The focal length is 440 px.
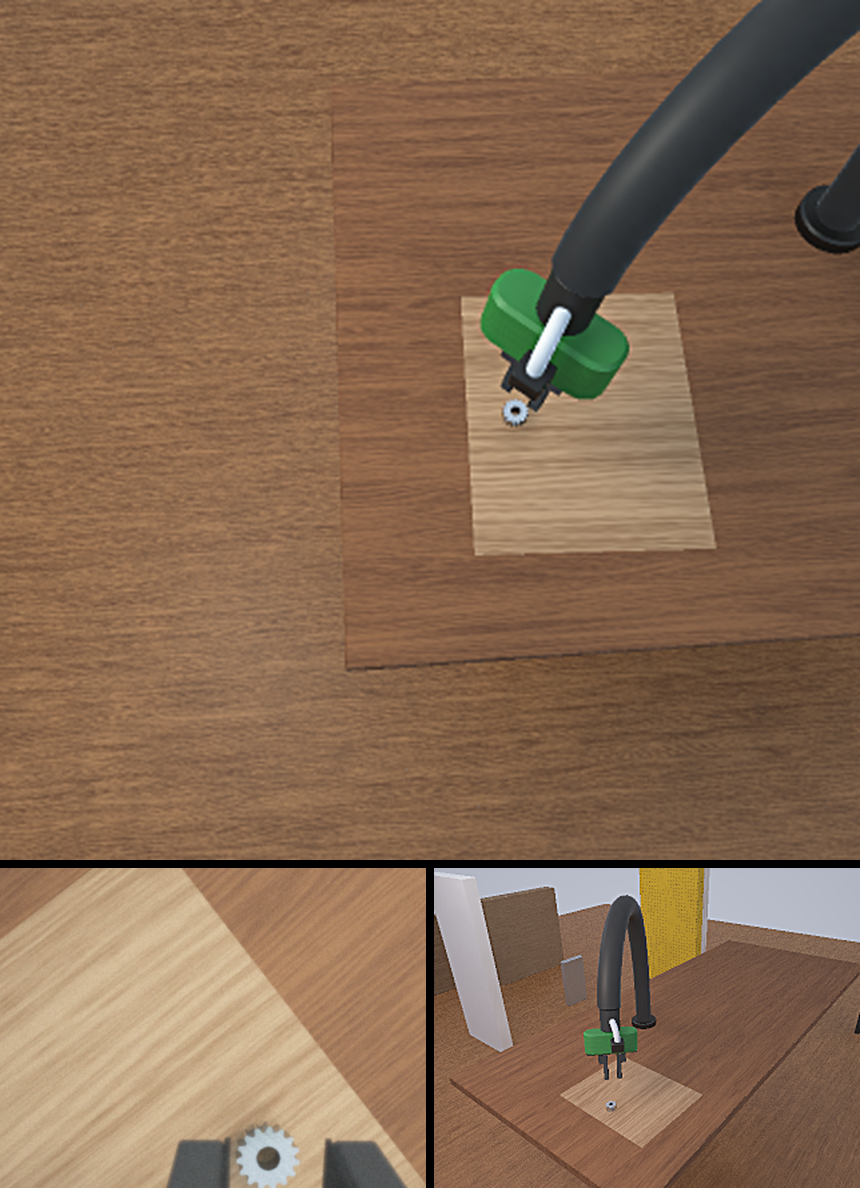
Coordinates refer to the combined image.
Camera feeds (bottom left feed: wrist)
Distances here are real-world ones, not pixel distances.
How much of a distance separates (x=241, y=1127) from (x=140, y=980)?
0.085m

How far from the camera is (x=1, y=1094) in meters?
0.211

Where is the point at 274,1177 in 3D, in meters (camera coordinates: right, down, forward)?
(0.028, 0.067, 0.195)

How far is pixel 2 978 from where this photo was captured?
0.213 metres

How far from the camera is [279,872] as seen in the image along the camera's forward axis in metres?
0.213

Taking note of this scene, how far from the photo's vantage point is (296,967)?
0.212 meters

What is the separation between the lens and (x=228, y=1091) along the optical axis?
0.210 m

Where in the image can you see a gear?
(271,1166)

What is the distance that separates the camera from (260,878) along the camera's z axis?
21.3 cm

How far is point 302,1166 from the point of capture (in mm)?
209

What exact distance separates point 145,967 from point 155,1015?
23 millimetres

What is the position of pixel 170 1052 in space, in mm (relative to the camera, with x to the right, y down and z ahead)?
(-20, 12, 211)

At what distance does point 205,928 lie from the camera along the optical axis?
212mm
